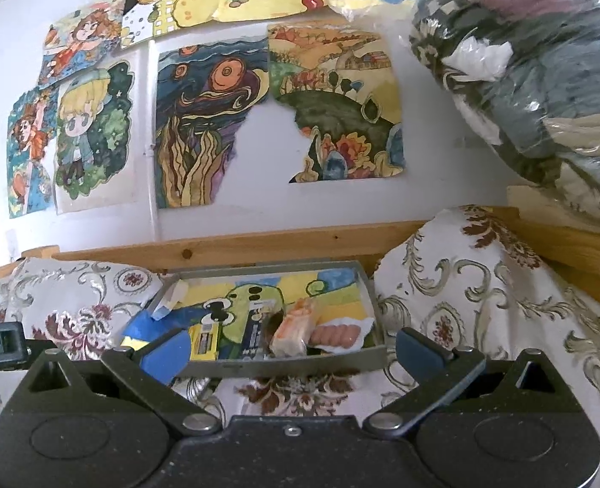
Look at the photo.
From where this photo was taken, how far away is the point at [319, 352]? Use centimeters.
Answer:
35.8 cm.
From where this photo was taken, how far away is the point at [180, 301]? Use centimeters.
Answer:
53.6 cm.
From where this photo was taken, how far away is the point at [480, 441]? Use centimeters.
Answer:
4.4 cm.
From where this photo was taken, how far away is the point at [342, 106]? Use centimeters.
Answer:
59.9 cm.
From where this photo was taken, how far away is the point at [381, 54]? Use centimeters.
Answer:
58.0 cm.
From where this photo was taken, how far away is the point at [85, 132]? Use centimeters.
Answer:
61.1 cm.
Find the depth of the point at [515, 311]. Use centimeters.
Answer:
Depth: 27.2 cm.
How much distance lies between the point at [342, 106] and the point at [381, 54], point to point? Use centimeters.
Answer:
Close to 15.7 cm.
